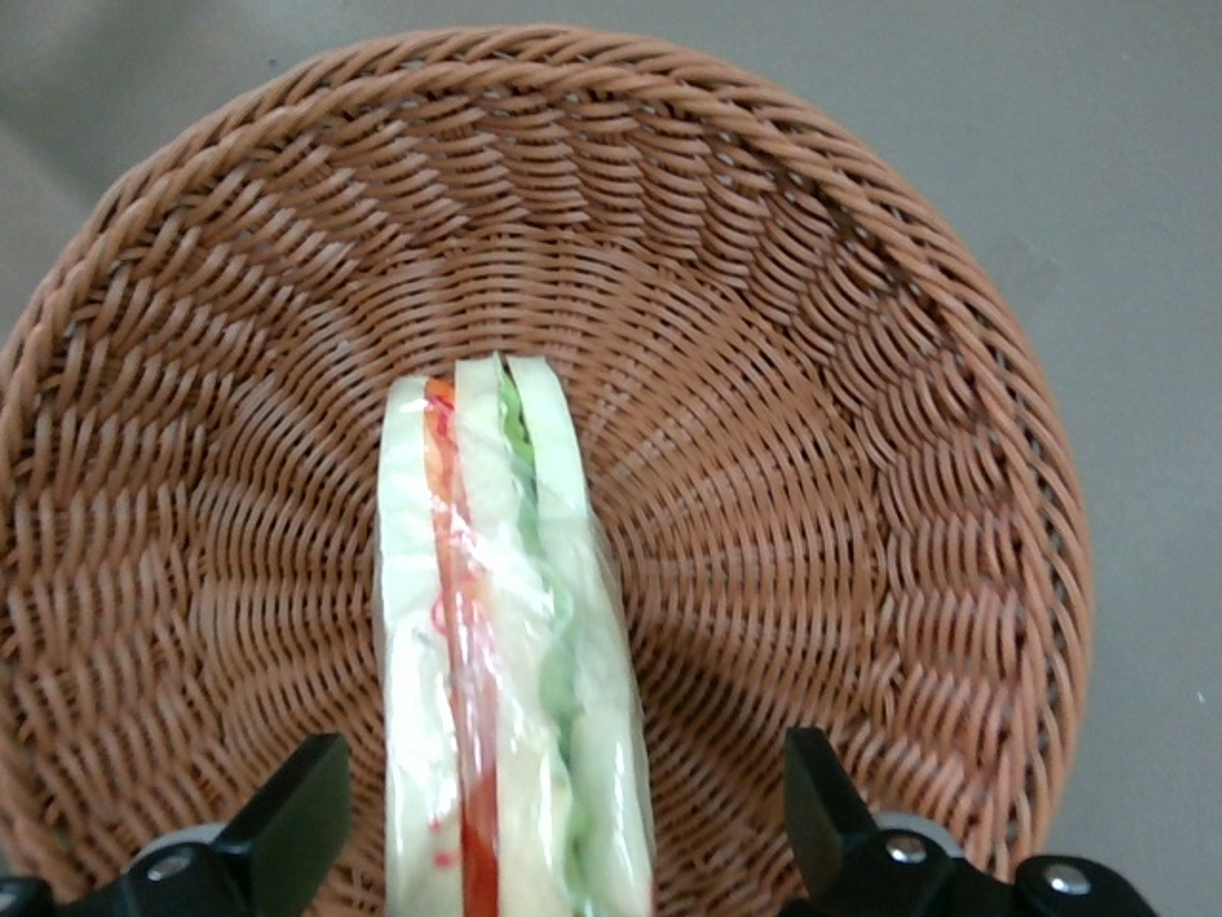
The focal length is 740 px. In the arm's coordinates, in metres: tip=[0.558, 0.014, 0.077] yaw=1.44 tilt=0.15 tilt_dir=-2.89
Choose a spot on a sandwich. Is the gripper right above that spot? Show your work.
Sandwich: at (503, 652)
Going straight down, the gripper lands at: (561, 706)
Error right in the image ~ -0.010 m
Error up in the image ~ 0.016 m
Image right, in the arm's axes = (cos(yaw), sin(yaw)) = (cos(1.44), sin(1.44)) = (0.130, 0.991)
Image up, in the arm's axes = (-sin(yaw), cos(yaw)) = (-0.991, 0.130)
Move = error right * image right + error up * image up = -0.010 * (0.130, 0.991) + 0.016 * (-0.991, 0.130) = (-0.017, -0.008) m
Goal = tip + move = (0.558, 0.014) + (-0.017, -0.008) = (0.541, 0.006) m
Length of the move = sqrt((-0.017)**2 + (-0.008)**2) = 0.019 m
Lined up (within 0.02 m)? 0.019 < 0.02, so yes
